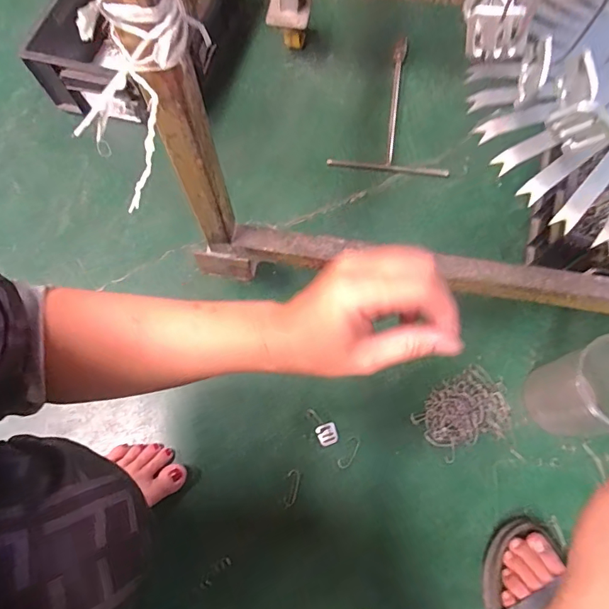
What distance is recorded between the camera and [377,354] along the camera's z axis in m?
0.265

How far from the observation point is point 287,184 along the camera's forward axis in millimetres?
710

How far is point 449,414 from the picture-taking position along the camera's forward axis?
591 mm

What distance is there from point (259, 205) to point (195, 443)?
0.363m

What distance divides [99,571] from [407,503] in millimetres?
424

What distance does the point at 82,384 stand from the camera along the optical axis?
0.325 m

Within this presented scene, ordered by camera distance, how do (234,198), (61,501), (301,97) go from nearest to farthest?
1. (61,501)
2. (234,198)
3. (301,97)

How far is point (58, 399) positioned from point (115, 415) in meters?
0.280

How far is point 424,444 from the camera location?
584 millimetres

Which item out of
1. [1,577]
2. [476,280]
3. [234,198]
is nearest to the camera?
[1,577]

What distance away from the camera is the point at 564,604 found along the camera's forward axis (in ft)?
0.489

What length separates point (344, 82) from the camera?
795mm

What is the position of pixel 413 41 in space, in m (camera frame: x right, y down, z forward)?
(0.207, -0.497, 0.842)

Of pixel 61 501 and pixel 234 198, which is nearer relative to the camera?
pixel 61 501

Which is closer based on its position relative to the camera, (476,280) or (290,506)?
(476,280)

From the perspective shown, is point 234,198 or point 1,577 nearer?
point 1,577

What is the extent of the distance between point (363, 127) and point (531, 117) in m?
0.547

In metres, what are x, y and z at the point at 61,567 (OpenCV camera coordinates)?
(-0.119, 0.129, 0.218)

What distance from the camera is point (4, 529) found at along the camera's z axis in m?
0.220

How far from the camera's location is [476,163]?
0.750m

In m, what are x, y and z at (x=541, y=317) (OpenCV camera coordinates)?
(0.344, 0.019, 0.646)

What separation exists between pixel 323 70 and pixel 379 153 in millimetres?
217

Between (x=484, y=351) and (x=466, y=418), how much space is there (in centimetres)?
9.8
